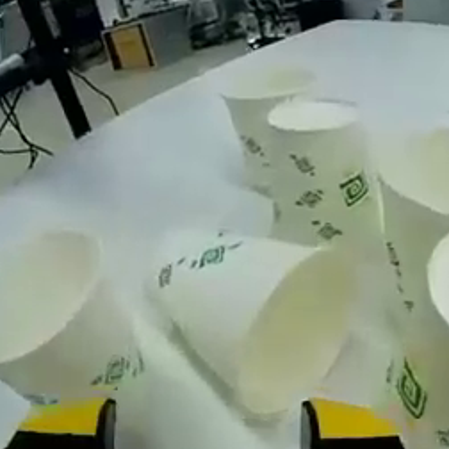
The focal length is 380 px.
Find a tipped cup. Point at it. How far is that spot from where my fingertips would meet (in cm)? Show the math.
Where the fingertips would meet: at (236, 370), depth: about 12.8 cm
Tipped cup: at (253, 316), depth: about 12.4 cm
Ahead = object depth - fingertip depth = 12.4 - 12.8 = -0.4 cm
Right of the fingertips: about 0.5 cm
Down from the fingertips: about -2.2 cm
Distance = sqrt(ahead^2 + right^2 + down^2) = sqrt((-0.4)^2 + 0.5^2 + (-2.2)^2) = 2.3 cm
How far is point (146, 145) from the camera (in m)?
0.449
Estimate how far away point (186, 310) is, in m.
0.150
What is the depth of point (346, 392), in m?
0.150
